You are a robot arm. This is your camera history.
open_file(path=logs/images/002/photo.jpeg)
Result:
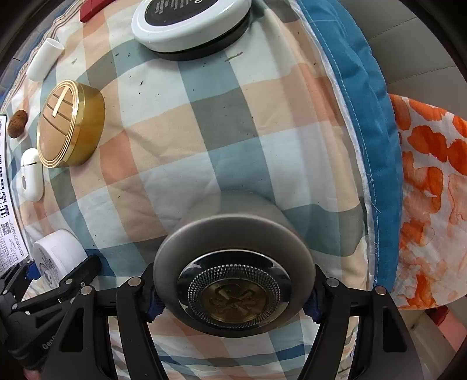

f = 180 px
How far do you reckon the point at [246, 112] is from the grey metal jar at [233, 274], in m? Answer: 0.074
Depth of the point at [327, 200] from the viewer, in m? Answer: 0.088
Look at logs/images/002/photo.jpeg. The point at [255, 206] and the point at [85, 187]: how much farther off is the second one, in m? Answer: 0.023
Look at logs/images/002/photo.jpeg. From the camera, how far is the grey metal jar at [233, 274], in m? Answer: 0.061
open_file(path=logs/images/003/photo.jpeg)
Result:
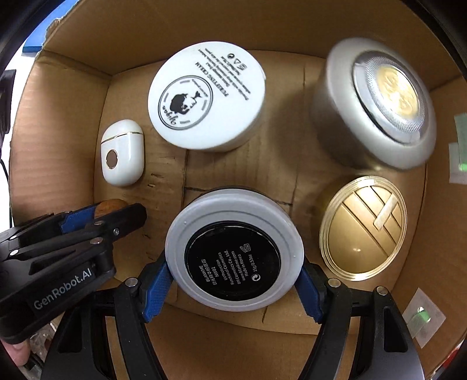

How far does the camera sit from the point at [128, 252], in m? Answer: 0.156
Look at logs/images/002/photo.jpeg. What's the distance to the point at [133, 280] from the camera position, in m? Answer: 0.074
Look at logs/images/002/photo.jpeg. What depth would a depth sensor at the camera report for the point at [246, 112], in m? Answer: 0.083
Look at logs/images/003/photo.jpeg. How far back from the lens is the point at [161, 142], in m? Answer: 0.130
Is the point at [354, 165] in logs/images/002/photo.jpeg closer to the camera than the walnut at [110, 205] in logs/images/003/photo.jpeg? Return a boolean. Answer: true
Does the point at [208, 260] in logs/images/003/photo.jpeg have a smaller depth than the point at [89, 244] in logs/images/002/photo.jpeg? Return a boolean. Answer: true
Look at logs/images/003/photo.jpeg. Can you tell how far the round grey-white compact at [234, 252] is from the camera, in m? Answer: 0.081
